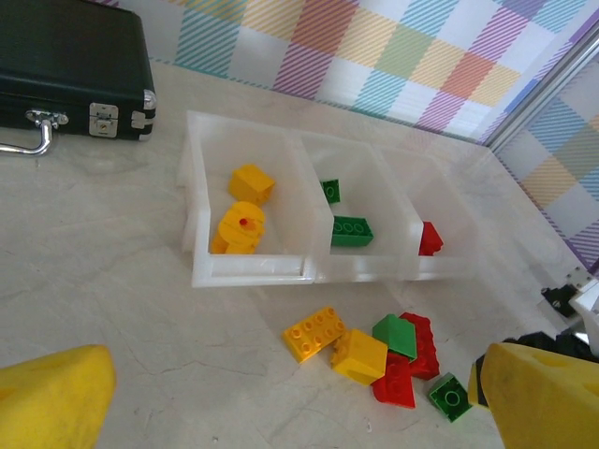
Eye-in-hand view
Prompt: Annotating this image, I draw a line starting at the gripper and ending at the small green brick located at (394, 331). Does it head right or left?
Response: right

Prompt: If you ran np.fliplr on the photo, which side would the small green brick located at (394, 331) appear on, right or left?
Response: left

